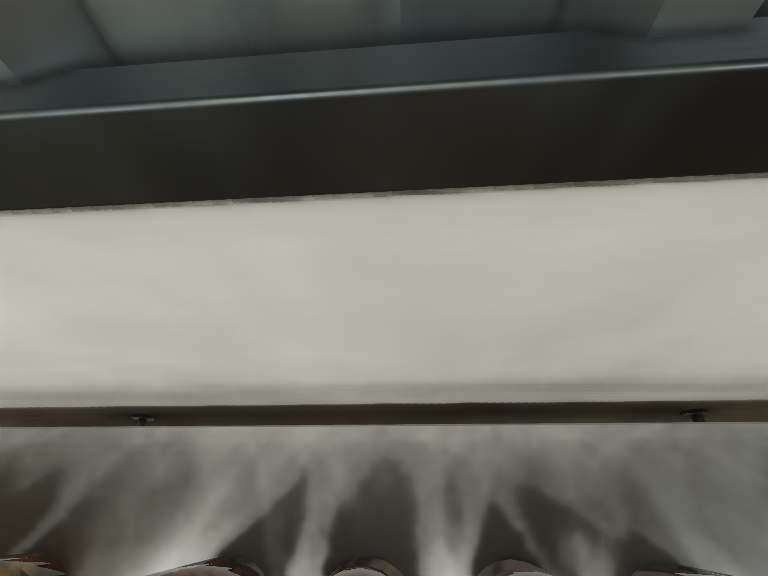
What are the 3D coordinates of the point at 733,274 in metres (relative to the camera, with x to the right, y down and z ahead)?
(0.169, -0.007, 0.144)

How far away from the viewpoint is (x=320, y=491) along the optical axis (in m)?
0.241

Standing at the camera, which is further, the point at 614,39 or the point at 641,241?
the point at 641,241

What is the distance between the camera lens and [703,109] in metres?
0.074

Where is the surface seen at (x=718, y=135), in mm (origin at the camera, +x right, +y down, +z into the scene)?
(89, -40, 79)

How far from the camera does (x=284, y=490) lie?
24.3 centimetres

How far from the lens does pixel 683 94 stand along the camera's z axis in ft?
0.234

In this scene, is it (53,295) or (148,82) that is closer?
(148,82)

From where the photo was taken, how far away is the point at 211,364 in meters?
0.240

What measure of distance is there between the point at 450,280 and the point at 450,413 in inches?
10.39

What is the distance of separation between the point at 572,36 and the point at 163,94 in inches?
4.36

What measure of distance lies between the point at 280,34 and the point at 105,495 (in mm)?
358

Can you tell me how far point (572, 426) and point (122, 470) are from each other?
393 millimetres

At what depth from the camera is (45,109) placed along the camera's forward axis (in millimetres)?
76

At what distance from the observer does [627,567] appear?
0.670 feet

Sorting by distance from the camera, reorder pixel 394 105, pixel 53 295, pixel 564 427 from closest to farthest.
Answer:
1. pixel 394 105
2. pixel 53 295
3. pixel 564 427

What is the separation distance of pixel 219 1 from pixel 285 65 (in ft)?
0.105

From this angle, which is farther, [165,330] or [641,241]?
[165,330]

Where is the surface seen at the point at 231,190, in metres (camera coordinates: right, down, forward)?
(-0.048, -0.031, 0.094)

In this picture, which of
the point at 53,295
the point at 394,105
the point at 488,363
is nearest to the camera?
the point at 394,105

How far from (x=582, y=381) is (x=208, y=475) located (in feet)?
1.099

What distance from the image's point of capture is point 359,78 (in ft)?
0.244

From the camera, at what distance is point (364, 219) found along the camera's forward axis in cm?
11.8
